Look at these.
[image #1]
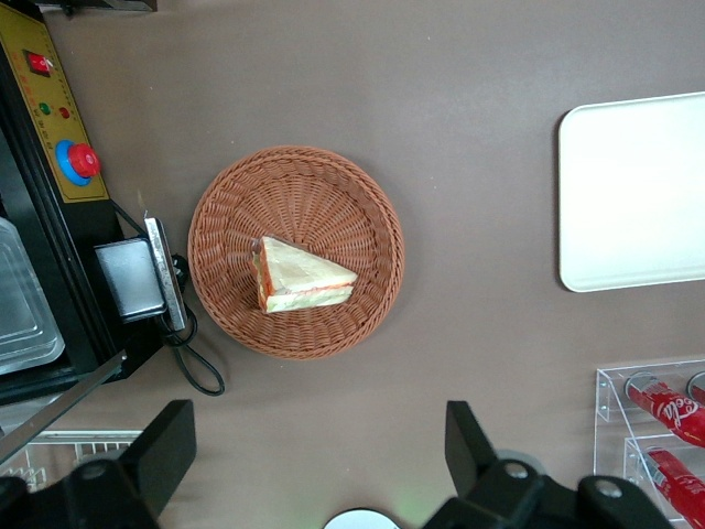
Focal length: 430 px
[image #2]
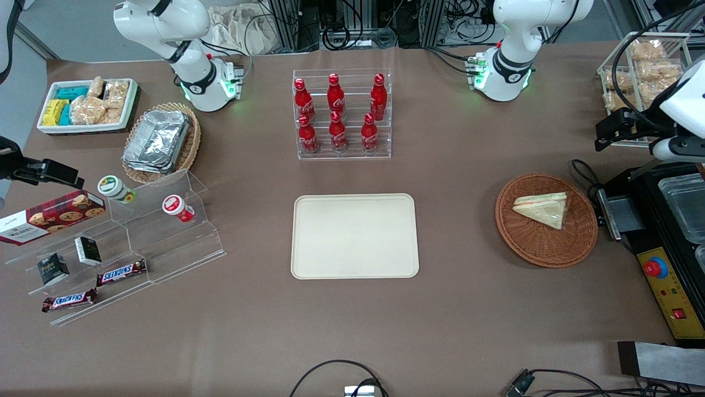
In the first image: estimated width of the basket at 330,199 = 0.289m.
